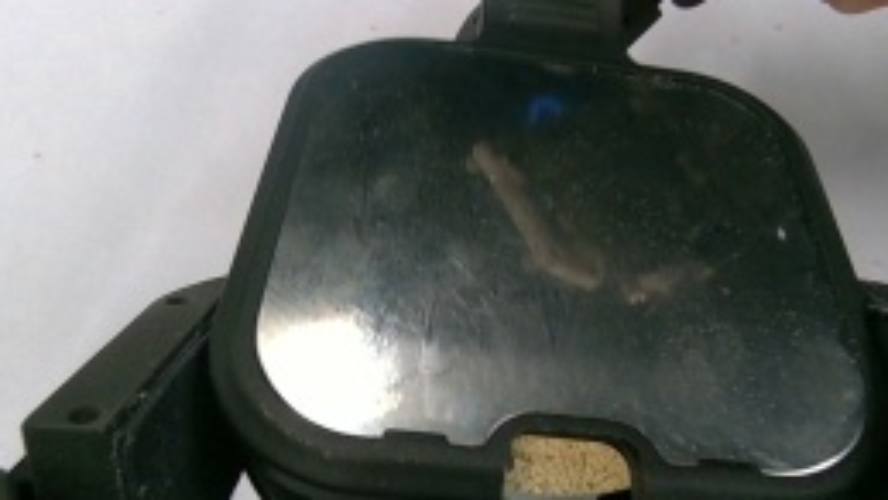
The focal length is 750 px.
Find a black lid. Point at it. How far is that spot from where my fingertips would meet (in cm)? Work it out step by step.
Where the fingertips would meet: at (532, 321), depth ≈ 11.2 cm
Black lid: at (543, 261), depth ≈ 8.0 cm
Forward = object depth − fingertip depth = 8.0 − 11.2 = -3.2 cm
Right of the fingertips ≈ -0.2 cm
Down from the fingertips ≈ -0.7 cm
Straight-line distance = √(forward² + right² + down²) = √((-3.2)² + (-0.2)² + (-0.7)²) = 3.3 cm
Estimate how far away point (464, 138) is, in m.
0.090
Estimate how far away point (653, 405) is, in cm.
7.3
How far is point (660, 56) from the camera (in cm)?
24.8
